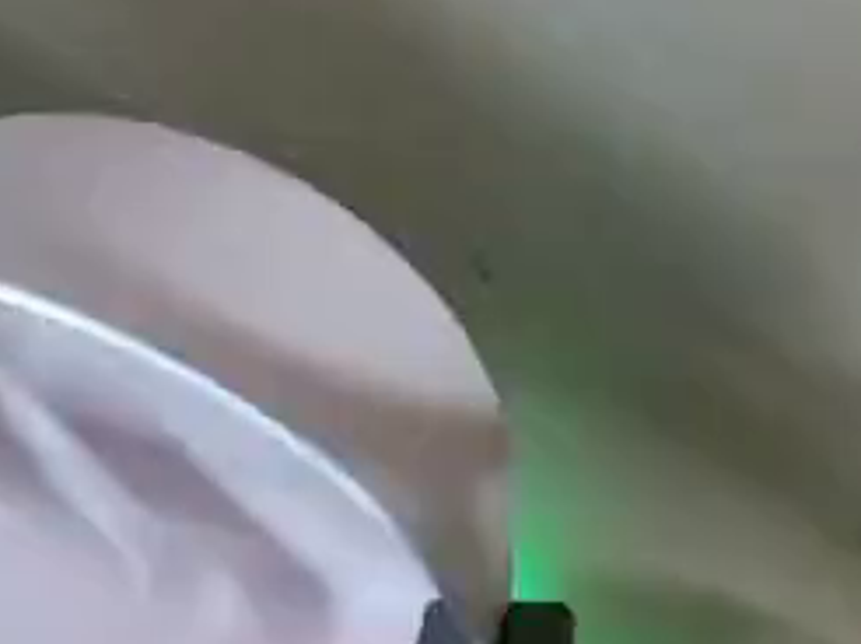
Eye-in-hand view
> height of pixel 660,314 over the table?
about 0 millimeters
